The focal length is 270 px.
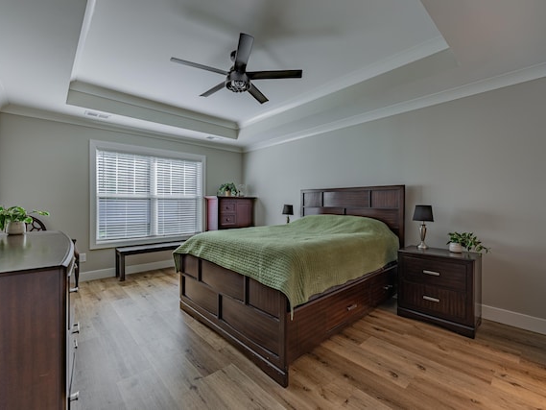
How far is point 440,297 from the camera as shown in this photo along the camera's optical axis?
275cm

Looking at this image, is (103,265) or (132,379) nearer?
(132,379)

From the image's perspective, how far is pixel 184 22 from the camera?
236 cm

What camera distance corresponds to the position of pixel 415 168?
3.54m

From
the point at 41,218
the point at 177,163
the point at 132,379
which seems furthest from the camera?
the point at 177,163

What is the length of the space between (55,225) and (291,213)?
12.3 feet

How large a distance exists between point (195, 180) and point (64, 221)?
2.34m

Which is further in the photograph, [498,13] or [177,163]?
[177,163]

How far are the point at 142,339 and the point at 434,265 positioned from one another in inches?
117

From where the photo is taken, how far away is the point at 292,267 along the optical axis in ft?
6.59

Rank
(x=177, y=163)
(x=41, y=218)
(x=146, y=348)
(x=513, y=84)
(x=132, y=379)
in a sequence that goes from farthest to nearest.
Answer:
(x=177, y=163) > (x=41, y=218) > (x=513, y=84) > (x=146, y=348) > (x=132, y=379)

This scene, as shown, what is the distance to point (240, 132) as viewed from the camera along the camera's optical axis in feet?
17.5

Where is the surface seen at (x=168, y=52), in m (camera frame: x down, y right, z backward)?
(-1.61, -1.10, -2.81)

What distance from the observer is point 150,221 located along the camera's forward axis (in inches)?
199

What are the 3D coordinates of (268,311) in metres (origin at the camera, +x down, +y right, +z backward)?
(0.83, -0.04, -2.09)

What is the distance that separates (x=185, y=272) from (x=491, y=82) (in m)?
3.97

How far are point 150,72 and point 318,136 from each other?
2769 mm

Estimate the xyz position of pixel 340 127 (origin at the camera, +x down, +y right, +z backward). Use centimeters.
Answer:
(-127, 109, -438)

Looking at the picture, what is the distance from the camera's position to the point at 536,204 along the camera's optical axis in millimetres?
2689

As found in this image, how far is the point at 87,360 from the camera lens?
2144 mm

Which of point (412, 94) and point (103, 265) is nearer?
point (412, 94)

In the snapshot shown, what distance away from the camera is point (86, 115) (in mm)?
3967

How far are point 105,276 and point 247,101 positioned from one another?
12.1 feet
